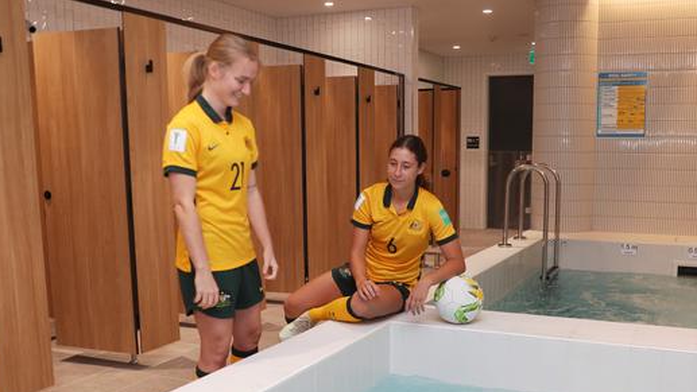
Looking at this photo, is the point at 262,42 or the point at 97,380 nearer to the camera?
the point at 97,380

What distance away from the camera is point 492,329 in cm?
258

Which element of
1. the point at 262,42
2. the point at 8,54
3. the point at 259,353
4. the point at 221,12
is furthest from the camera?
the point at 221,12

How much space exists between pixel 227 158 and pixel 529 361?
4.58 feet

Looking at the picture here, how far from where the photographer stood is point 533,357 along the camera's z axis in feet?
8.17

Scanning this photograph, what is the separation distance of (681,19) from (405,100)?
8.70ft

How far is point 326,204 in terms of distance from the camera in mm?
5308

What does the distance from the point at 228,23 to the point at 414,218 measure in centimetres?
467

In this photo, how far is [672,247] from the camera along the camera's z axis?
5.30m

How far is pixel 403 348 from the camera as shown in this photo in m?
2.70

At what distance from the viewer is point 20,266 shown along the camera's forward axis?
2792 millimetres

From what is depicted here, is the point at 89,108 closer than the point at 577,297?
Yes

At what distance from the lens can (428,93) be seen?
8.27 meters

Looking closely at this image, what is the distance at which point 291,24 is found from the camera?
24.3 ft

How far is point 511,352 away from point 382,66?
481 centimetres

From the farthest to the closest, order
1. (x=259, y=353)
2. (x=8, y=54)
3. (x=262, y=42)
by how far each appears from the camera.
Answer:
(x=262, y=42) > (x=8, y=54) > (x=259, y=353)

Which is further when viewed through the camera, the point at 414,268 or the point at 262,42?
the point at 262,42

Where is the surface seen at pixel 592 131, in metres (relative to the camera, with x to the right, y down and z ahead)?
(2.28, -0.60, 6.06)

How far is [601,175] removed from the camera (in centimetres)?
616

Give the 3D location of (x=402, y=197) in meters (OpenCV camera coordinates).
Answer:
(0.23, 0.01, 2.75)

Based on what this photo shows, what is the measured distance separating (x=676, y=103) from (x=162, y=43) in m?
4.65

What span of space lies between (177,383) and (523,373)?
1.68 meters

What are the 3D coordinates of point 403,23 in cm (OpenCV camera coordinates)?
(57, -178, 674)
